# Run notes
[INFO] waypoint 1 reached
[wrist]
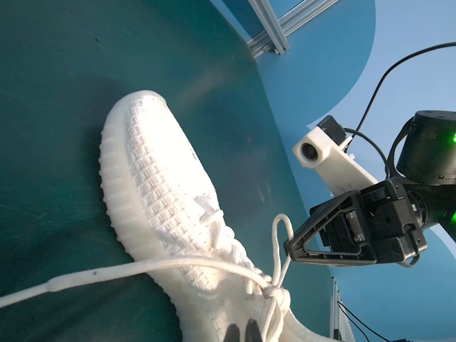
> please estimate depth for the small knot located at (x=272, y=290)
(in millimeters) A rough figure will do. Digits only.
114
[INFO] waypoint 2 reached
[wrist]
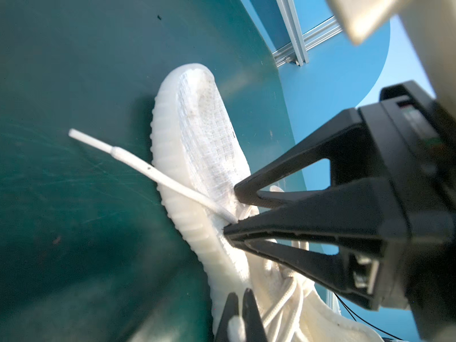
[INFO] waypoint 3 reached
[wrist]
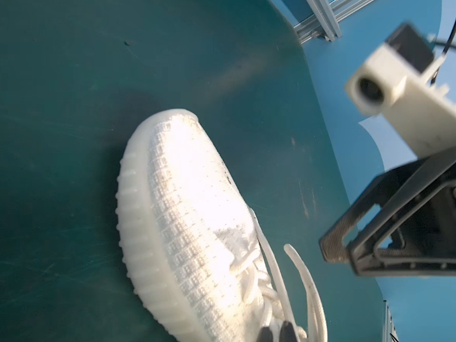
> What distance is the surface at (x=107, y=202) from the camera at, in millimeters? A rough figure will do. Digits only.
141
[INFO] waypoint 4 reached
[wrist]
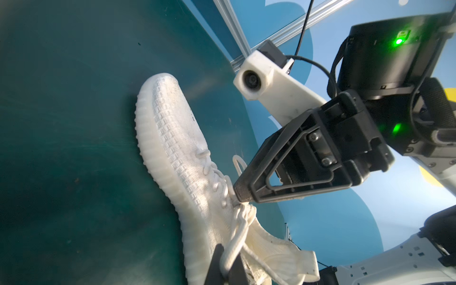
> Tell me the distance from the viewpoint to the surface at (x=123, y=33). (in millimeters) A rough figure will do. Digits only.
167
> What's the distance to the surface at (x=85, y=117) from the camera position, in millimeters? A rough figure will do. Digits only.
113
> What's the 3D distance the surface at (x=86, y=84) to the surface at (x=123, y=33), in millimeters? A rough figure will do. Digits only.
84
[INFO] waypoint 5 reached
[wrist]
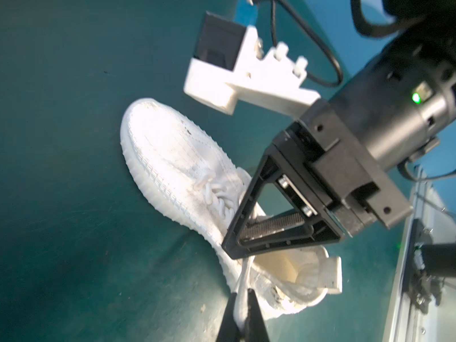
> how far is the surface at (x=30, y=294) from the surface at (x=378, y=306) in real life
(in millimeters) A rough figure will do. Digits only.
429
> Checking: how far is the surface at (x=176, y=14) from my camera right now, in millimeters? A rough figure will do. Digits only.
290
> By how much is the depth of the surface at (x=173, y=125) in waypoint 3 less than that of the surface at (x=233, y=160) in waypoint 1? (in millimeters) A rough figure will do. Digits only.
159
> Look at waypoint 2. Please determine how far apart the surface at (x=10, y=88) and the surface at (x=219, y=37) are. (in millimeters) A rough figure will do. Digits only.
234
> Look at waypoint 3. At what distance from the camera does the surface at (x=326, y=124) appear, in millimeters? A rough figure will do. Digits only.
655
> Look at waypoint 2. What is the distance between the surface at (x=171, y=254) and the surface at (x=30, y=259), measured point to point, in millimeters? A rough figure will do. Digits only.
60
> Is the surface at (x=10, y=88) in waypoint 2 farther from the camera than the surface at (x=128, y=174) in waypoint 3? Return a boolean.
false
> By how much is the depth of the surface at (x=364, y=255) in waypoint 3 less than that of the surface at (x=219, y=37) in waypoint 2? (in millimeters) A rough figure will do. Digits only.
137
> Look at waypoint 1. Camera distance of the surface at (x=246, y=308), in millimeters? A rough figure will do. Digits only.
117
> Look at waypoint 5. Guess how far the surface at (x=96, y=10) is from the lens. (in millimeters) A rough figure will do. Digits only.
234
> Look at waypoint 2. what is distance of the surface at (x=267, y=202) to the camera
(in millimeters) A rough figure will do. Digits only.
130
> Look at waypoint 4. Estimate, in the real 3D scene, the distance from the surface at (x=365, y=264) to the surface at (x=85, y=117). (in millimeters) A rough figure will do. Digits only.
554
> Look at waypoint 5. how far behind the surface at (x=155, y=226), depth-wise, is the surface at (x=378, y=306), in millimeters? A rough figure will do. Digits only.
97
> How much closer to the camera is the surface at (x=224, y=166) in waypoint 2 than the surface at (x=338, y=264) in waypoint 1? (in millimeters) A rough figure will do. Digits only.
64
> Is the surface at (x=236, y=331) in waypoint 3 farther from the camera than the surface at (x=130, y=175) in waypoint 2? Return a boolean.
true
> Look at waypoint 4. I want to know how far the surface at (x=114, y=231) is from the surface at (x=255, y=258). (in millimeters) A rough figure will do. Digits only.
109
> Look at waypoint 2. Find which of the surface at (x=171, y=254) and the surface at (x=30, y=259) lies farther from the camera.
surface at (x=171, y=254)
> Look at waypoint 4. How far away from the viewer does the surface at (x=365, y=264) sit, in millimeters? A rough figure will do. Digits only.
363
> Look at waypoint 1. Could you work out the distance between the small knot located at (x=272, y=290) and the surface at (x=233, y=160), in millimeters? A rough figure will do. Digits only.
203
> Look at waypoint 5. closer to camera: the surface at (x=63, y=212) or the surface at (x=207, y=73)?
surface at (x=207, y=73)
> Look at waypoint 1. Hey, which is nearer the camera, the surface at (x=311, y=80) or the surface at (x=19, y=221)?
surface at (x=19, y=221)
